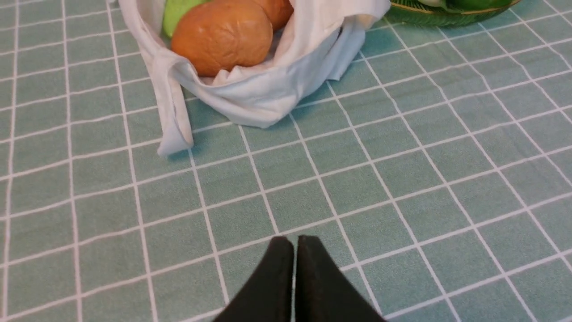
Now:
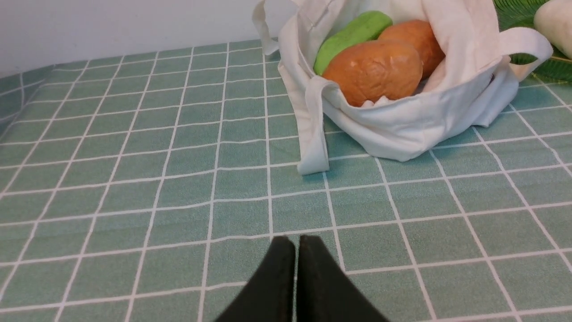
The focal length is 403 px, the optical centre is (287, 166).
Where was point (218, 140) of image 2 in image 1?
[68, 120]
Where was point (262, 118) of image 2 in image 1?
[116, 86]
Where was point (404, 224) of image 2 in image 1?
[267, 194]
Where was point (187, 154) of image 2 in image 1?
[34, 142]
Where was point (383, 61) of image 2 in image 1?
[231, 27]
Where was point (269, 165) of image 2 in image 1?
[130, 146]
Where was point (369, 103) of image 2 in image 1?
[223, 74]
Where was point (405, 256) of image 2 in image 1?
[269, 227]
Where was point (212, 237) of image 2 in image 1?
[80, 239]
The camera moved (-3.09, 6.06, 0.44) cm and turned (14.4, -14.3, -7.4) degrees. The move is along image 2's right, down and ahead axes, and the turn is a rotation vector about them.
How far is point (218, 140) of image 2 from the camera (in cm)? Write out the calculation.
Same point in image 1: (68, 120)
Lens distortion: small
With the camera's turn undone = (68, 120) rotated by (-14.4, 14.3, 7.4) degrees = (186, 202)
Parallax in y = 202 - 140 = 62 px
Pixels from centre = 202 - 166 = 36 px
Depth = (focal length × move down - pixels from centre × move ahead) / parallax = (403 × 6.06 - 36 × 0.44) / 62 = (2442.18 - 15.84) / 62 = 2426.34 / 62 = 39.1 cm
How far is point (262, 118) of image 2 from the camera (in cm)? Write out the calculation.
Same point in image 1: (116, 86)
Lens distortion: small
With the camera's turn undone = (116, 86) rotated by (-14.4, 14.3, 7.4) degrees = (232, 177)
Parallax in y = 177 - 118 = 59 px
Pixels from centre = 177 - 166 = 11 px
Depth = (focal length × move down - pixels from centre × move ahead) / parallax = (403 × 6.06 - 11 × 0.44) / 59 = (2442.18 - 4.84) / 59 = 2437.34 / 59 = 41.3 cm
